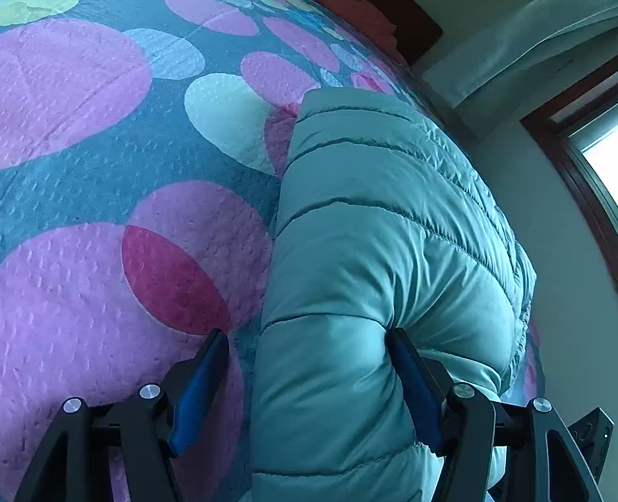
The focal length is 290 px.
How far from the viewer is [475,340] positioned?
0.115 meters

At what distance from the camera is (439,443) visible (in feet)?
0.194

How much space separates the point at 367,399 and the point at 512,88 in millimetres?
1149

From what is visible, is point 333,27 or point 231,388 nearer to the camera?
point 231,388

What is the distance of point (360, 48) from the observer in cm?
67.1

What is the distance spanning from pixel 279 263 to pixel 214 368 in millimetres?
52

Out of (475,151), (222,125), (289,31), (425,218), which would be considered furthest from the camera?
(475,151)

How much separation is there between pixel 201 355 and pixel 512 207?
0.942 m

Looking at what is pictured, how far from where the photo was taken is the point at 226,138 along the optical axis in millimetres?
175

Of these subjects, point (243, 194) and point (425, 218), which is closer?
point (425, 218)

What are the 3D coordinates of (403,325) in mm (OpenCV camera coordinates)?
(39, 30, 111)

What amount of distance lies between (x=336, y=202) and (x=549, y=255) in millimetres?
790

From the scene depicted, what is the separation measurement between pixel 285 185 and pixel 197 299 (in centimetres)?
8.0

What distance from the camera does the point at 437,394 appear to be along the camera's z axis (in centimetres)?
7.1

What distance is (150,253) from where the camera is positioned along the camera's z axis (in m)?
0.111

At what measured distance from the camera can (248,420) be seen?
10.6cm

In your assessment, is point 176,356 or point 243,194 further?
point 243,194

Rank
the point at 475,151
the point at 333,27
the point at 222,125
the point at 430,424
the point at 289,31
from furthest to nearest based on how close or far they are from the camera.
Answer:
the point at 475,151 → the point at 333,27 → the point at 289,31 → the point at 222,125 → the point at 430,424

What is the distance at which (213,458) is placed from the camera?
8.8 centimetres

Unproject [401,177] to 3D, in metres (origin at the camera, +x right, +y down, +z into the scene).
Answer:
(0.045, -0.037, 0.134)

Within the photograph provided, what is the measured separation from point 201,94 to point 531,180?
36.73 inches

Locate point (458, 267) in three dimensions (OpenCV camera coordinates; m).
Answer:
(0.069, 0.007, 0.120)

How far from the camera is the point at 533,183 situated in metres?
0.681
